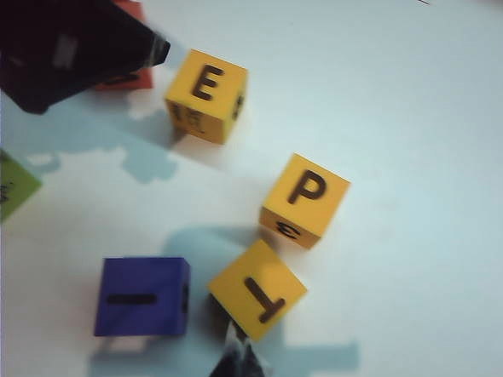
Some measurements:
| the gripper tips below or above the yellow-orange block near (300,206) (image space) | Below. |
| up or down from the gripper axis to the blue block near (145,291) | Down. |
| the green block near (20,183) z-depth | 30.4 centimetres. |
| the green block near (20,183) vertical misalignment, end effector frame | Down 6.4 centimetres. |
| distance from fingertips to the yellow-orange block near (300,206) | 19.3 centimetres. |
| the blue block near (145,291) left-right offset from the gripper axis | Left 8.0 centimetres. |
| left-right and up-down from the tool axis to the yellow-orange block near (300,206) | Right 2.2 centimetres, then down 6.9 centimetres. |
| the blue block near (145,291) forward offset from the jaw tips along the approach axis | 12.3 centimetres. |
